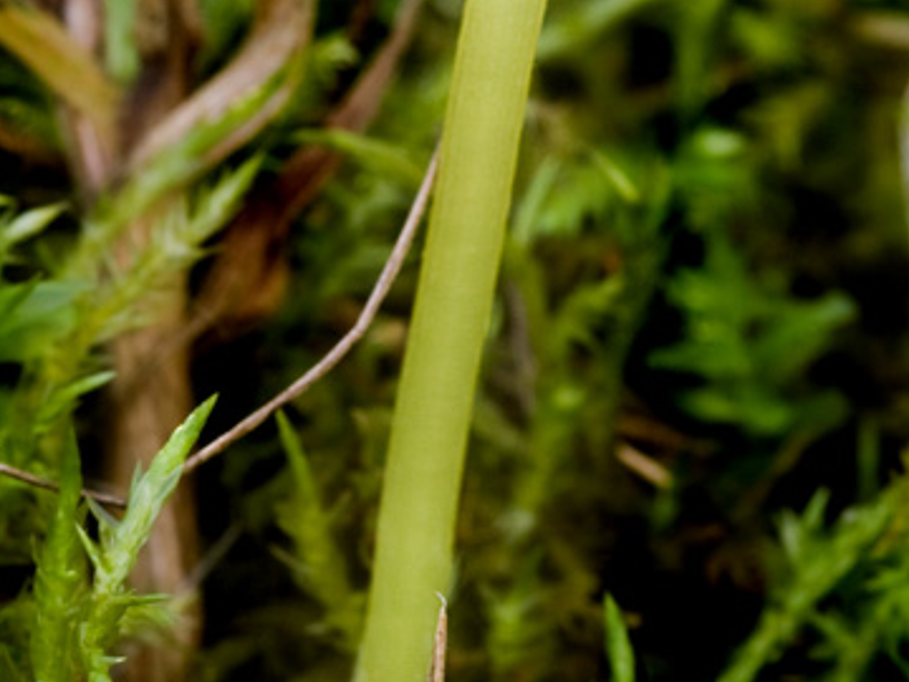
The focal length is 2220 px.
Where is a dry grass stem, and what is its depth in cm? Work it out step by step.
Position in the image: (337, 347)
Opposite edges: (193, 471), (438, 152)
Size in the image = √((438 − 193)² + (471 − 152)²) = 402 px
True size ≈ 1.8 cm
Depth = focal length × true size ÷ size in the image = 2220 × 1.8 ÷ 402 = 9.9 cm
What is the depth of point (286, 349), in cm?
12.2
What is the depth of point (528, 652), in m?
0.116
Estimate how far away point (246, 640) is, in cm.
11.5
